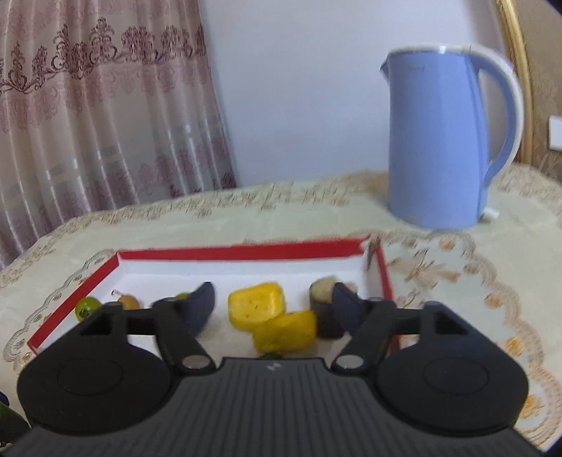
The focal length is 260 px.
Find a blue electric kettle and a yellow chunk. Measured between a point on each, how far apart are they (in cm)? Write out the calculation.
Blue electric kettle: at (442, 172), depth ≈ 26.0 cm
Yellow chunk: at (254, 305), depth ≈ 19.7 cm
Offset across the image ≈ 24.8 cm
Depth offset = 26.0 - 19.7 = 6.3 cm
Straight-line distance = √(offset across the image² + depth offset²) = √(24.8² + 6.3²) = 25.6 cm
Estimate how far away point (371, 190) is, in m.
0.427
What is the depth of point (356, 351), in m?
0.061
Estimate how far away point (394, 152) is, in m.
0.315
